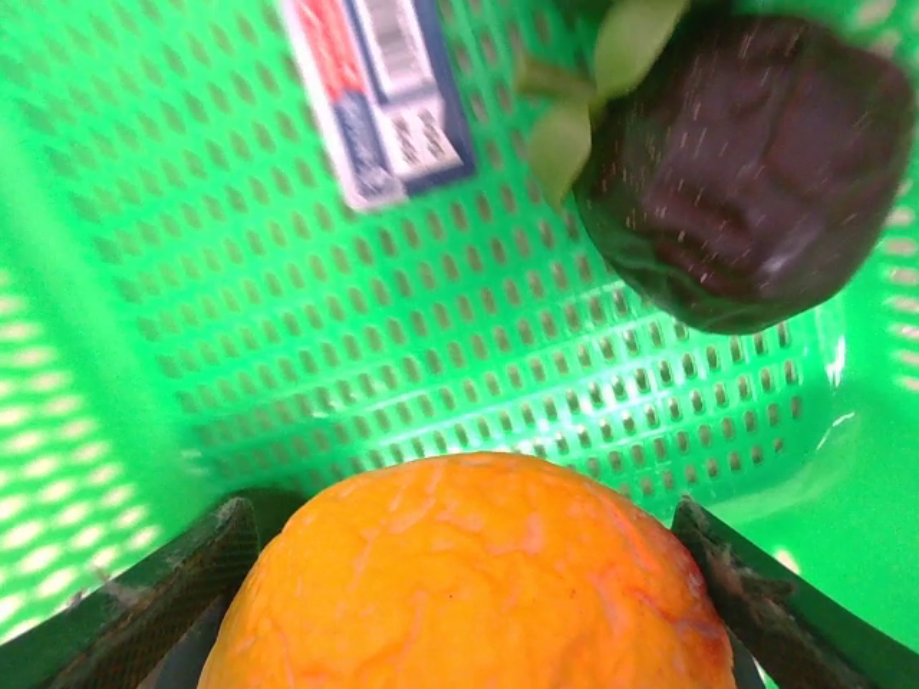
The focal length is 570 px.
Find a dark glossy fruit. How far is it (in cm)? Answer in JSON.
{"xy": [735, 190], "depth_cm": 9.0}
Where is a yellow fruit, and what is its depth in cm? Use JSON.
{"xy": [461, 570], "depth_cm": 6.2}
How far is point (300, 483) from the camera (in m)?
0.17
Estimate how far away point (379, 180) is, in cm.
14.1
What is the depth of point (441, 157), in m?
0.14
